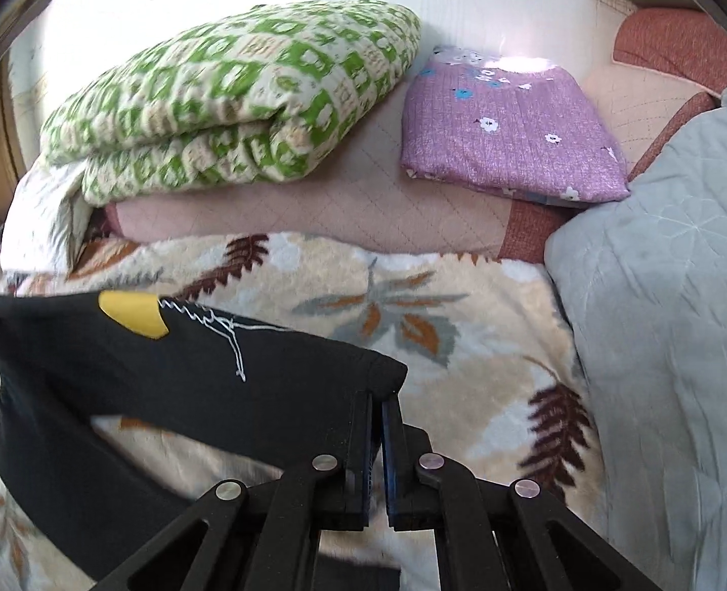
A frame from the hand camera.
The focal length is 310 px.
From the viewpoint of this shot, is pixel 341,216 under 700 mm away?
Yes
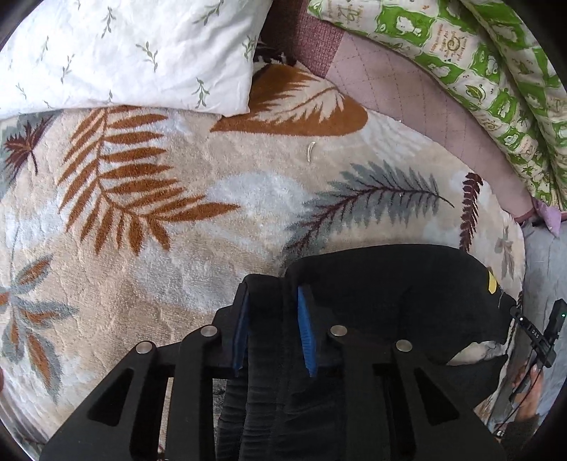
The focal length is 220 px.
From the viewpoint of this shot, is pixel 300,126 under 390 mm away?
Yes
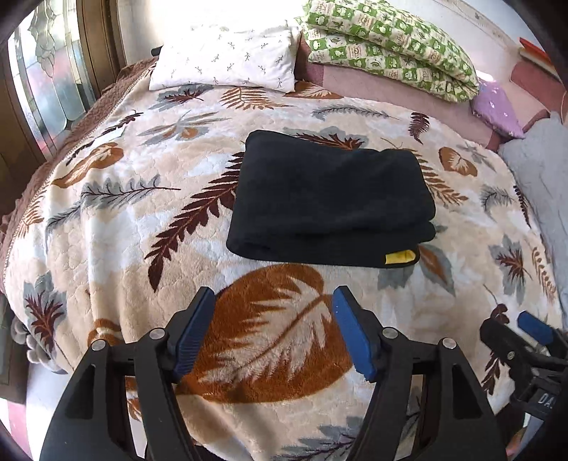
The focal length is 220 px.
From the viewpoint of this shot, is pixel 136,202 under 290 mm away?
Yes
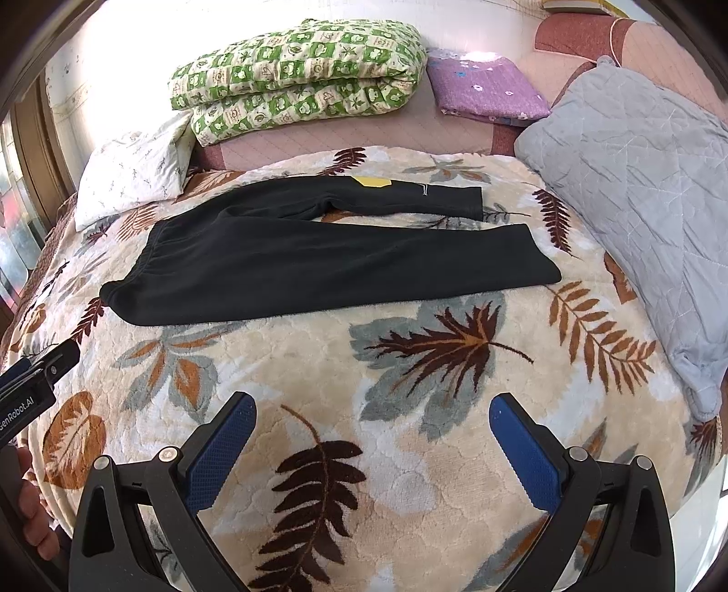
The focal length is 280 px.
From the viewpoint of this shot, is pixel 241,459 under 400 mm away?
Yes
